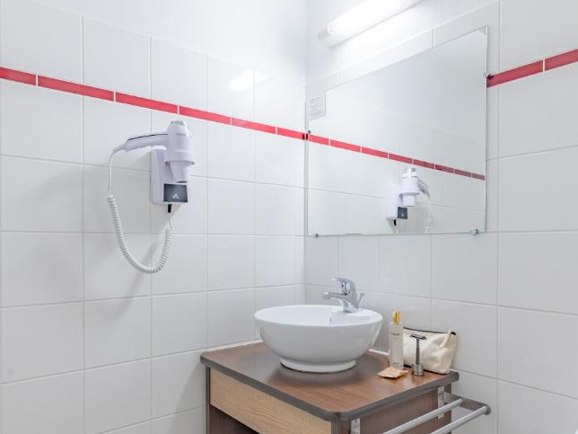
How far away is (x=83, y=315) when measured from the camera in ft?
4.18

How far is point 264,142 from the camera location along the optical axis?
5.78 ft

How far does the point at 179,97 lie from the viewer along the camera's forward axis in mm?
1530

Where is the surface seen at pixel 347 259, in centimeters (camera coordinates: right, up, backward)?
(23, -17, -171)

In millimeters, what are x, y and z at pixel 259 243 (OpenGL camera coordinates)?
(-119, -114, -1730)

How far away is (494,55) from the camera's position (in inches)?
50.8

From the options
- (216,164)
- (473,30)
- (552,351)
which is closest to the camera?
(552,351)

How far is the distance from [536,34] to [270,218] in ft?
3.49

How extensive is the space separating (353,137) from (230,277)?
739 mm

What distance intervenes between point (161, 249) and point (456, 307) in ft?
3.21

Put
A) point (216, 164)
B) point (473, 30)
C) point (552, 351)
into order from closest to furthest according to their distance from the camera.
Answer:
1. point (552, 351)
2. point (473, 30)
3. point (216, 164)

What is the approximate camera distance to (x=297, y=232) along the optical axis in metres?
1.87

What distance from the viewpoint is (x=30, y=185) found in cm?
121

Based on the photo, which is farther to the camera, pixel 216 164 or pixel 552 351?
pixel 216 164

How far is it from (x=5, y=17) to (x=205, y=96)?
621 millimetres

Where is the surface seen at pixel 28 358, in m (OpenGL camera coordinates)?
(-0.73, -0.40, -1.18)

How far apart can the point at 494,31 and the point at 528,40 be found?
12 centimetres

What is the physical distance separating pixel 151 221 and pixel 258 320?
49cm

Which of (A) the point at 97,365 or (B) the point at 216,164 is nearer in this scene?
(A) the point at 97,365

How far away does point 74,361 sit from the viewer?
125 centimetres

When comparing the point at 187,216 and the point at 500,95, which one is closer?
the point at 500,95

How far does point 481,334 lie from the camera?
4.13 feet

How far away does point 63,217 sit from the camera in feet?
4.13
